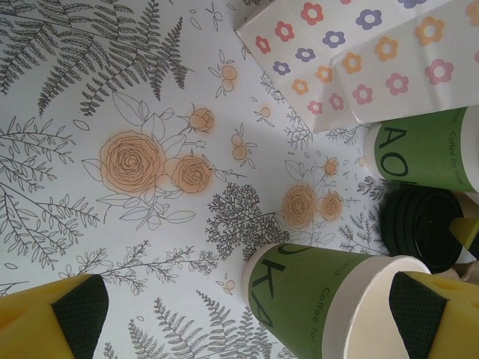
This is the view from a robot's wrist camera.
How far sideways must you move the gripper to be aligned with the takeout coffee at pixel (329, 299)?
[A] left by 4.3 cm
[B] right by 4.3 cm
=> B
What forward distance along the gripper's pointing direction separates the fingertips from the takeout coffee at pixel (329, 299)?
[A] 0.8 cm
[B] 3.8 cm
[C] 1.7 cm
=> B
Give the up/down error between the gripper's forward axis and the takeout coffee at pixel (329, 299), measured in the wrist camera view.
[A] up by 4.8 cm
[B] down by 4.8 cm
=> B
